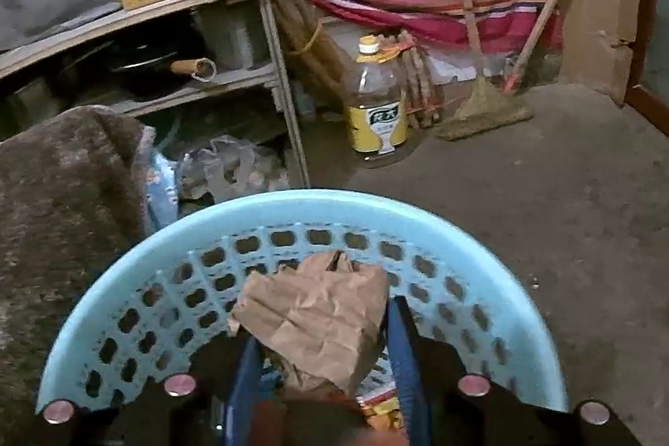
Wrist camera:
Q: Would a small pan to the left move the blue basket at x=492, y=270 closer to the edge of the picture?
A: Yes
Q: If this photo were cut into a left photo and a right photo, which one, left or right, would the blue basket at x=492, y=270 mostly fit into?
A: Right
